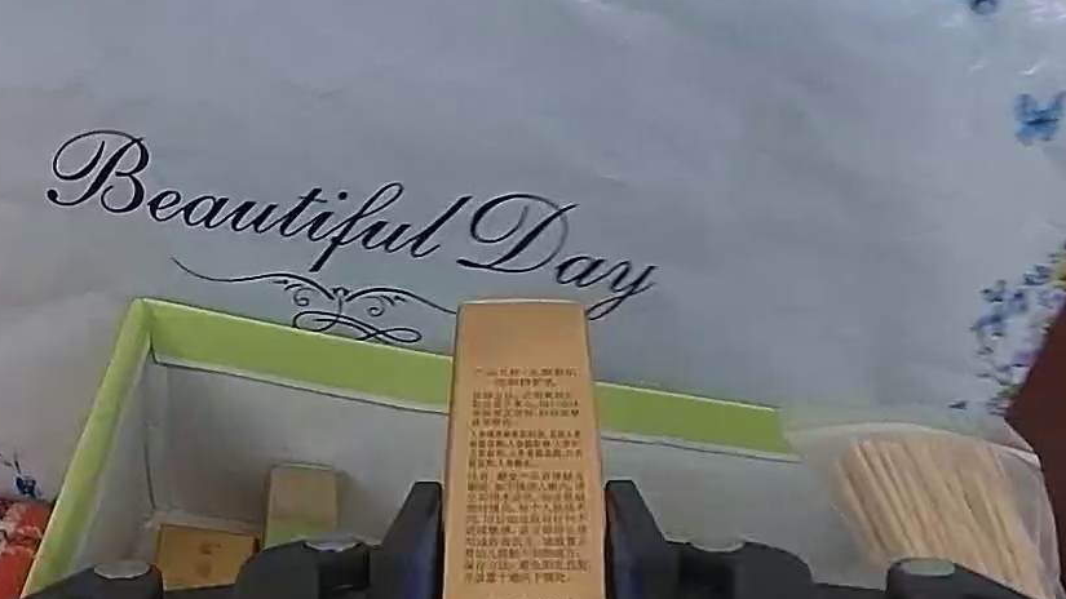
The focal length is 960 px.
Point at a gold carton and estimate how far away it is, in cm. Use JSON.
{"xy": [523, 533], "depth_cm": 11.5}
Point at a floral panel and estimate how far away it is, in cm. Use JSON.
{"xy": [346, 40], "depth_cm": 22.9}
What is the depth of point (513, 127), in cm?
24.5
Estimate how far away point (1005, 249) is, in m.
0.28
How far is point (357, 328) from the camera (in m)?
0.28
